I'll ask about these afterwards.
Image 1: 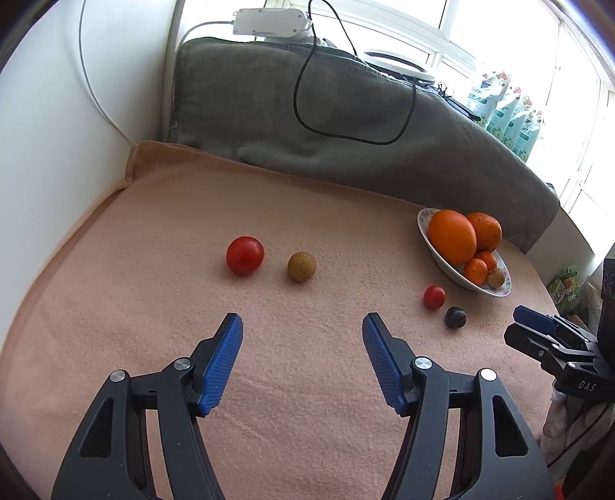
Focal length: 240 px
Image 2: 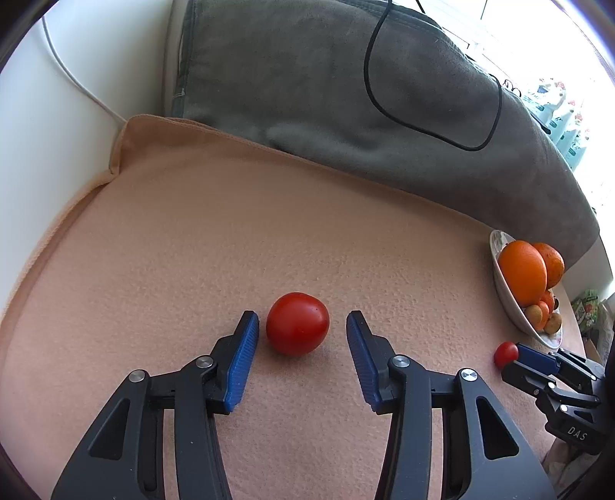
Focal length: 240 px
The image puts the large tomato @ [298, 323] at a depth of one hundred six millimetres.
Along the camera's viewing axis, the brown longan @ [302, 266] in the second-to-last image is one hundred ninety-seven millimetres out.
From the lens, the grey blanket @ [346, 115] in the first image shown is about two hundred sixty-six millimetres away.
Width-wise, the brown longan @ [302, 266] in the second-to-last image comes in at twenty-five millimetres.
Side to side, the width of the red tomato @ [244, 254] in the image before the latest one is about thirty-five millimetres.
